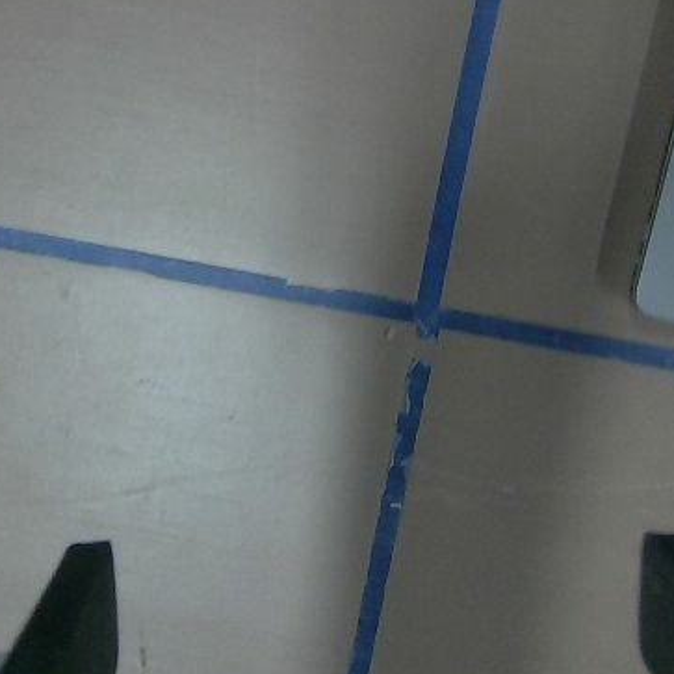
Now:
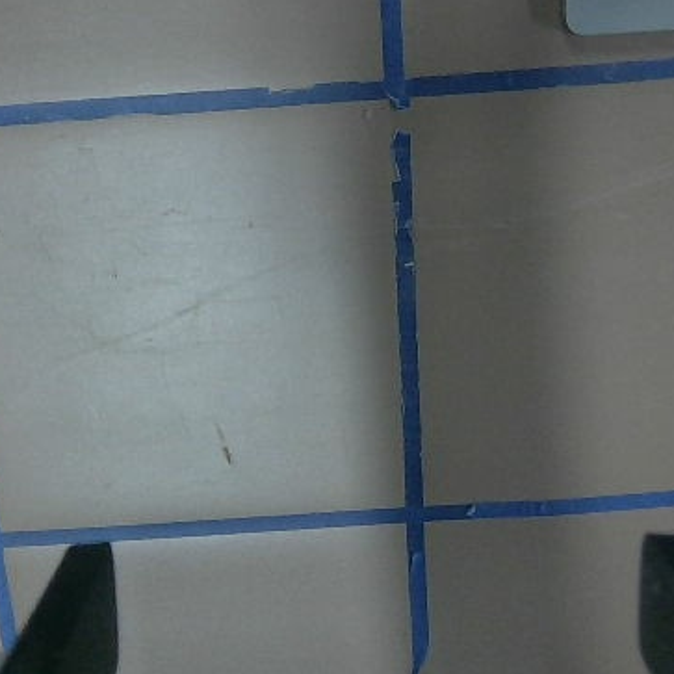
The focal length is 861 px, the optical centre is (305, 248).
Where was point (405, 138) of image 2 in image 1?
[424, 370]
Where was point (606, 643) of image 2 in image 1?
out of view
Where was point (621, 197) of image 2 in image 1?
[651, 495]
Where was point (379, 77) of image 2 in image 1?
[412, 298]
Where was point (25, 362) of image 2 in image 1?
out of view
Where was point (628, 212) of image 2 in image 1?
[656, 514]
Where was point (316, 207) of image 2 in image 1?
[307, 418]
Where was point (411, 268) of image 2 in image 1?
[397, 509]
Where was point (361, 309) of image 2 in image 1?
[330, 540]
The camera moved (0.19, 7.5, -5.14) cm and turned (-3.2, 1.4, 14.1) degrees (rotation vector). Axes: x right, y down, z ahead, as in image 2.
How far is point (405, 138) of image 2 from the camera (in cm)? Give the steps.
In image 1: (424, 370)
Lens distortion: small
With the camera's turn undone = (424, 370) rotated by (3.2, -1.4, -14.1) degrees = (422, 292)
Parallax in y = 292 − 138 = 154 px
Pixels from centre = 292 − 248 = 44 px
Depth = (focal length × move down − pixels from centre × move ahead) ÷ parallax = (861 × 7.5 − 44 × (-5.14)) ÷ 154 = (6457.5 − (-226.16)) ÷ 154 = 6683.66 ÷ 154 = 43.4 cm
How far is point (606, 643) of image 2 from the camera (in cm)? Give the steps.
In image 1: out of view, so can't triangulate
Depth ≈ 51.1 cm
